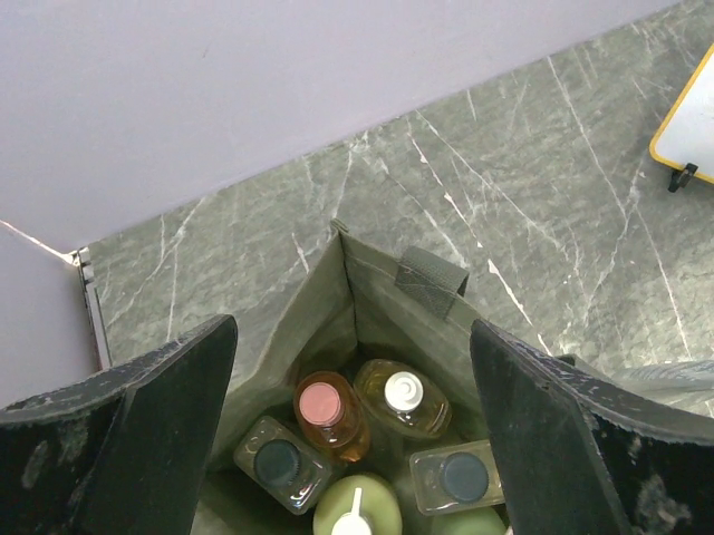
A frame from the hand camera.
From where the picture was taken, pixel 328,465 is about 13.8 inches away.
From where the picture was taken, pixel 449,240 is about 23.3 inches away.
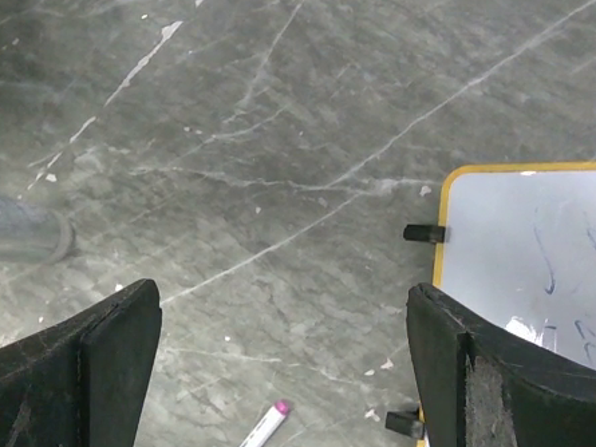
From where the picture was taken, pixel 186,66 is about 18.1 inches away.
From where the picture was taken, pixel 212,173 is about 17.6 inches away.
